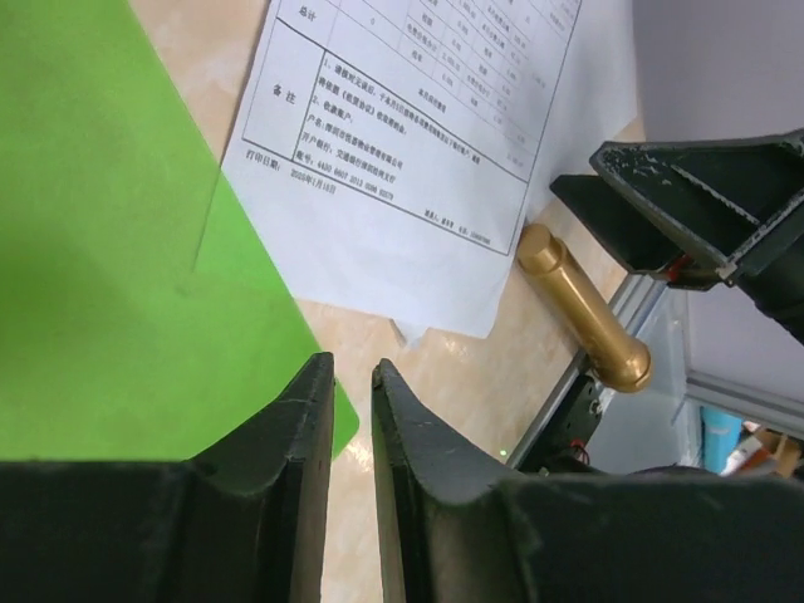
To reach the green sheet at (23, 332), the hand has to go left.
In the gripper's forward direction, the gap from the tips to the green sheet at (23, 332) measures 0.023 metres.
